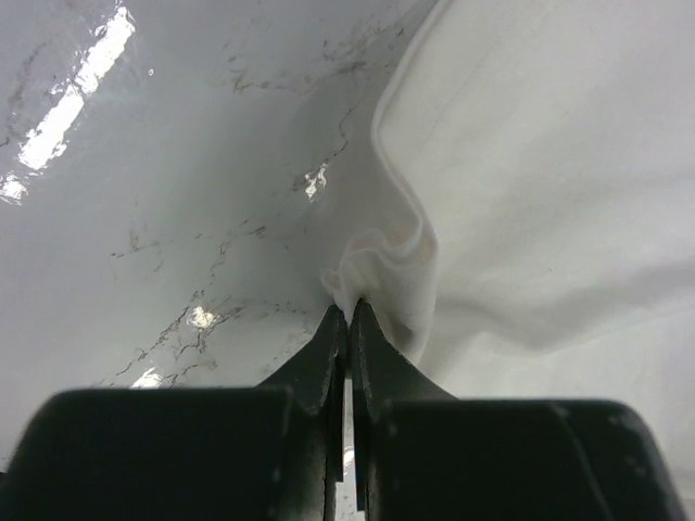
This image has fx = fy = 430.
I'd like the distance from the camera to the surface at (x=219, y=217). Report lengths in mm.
124
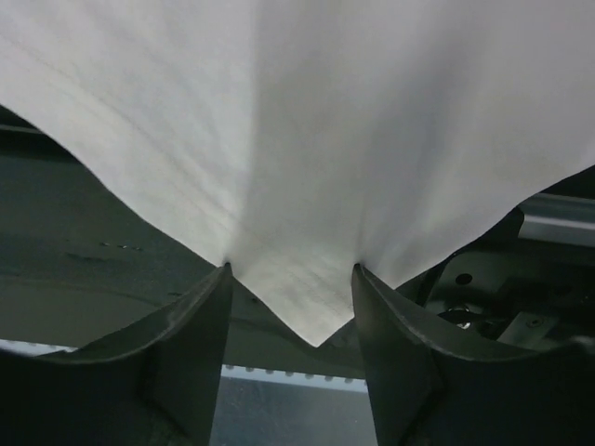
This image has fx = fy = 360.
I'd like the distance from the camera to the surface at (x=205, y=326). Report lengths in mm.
107
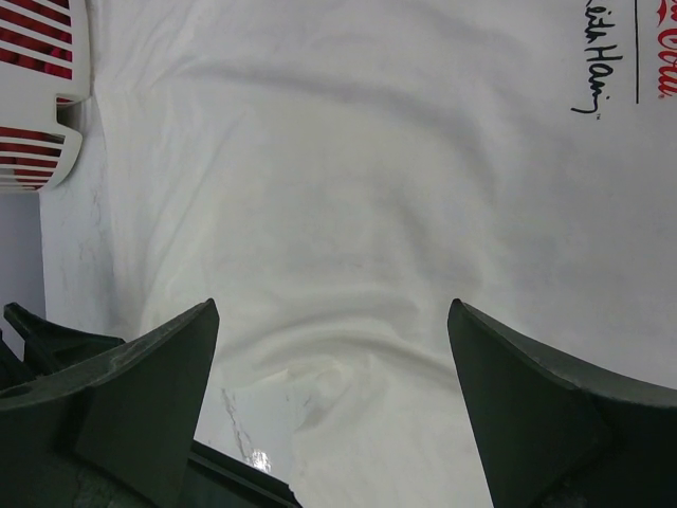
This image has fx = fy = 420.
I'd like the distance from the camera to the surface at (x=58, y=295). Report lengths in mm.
662
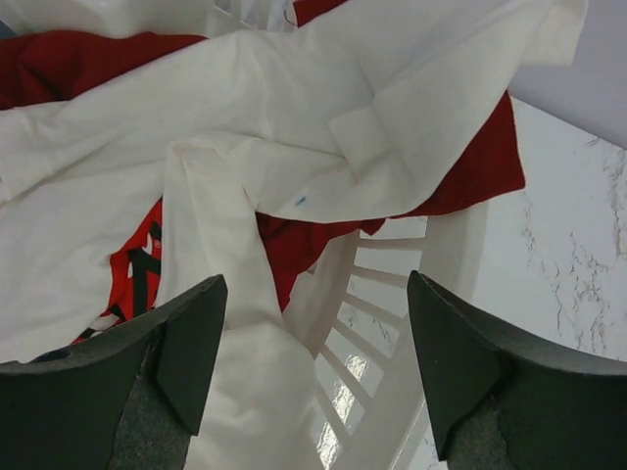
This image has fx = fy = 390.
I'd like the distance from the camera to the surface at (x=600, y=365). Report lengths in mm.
65
